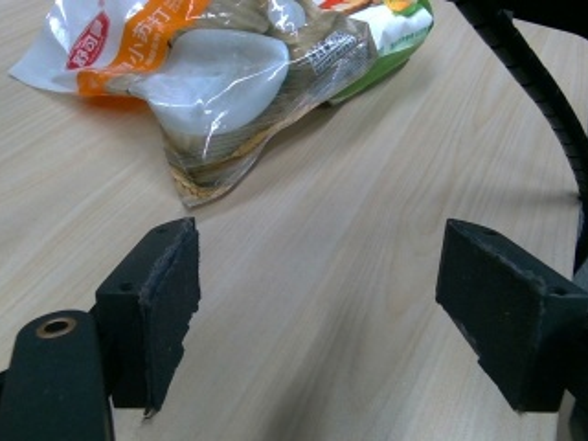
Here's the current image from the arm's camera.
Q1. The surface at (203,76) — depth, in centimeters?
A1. 21.8 cm.

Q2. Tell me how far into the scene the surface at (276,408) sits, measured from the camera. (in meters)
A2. 0.148 m.

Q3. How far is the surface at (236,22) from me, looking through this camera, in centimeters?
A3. 23.9 cm.

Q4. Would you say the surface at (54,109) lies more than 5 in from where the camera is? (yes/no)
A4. Yes.

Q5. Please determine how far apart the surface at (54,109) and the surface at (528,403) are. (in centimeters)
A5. 28.3 cm.

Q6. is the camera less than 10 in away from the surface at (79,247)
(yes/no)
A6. Yes.

